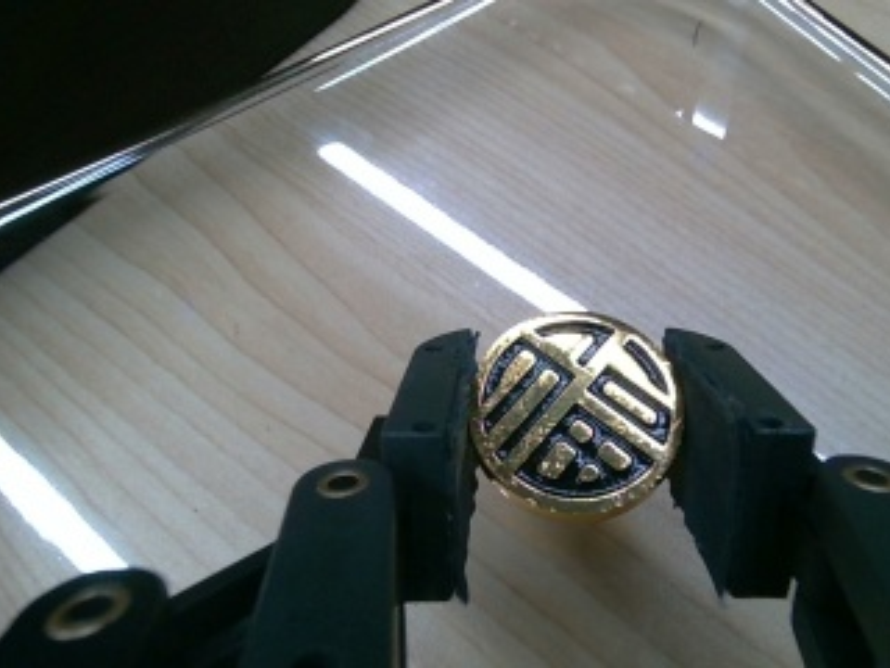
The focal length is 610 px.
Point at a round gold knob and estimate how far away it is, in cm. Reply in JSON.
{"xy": [577, 410], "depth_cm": 9.0}
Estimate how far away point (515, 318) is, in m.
0.148
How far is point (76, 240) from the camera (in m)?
0.162
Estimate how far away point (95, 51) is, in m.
0.145
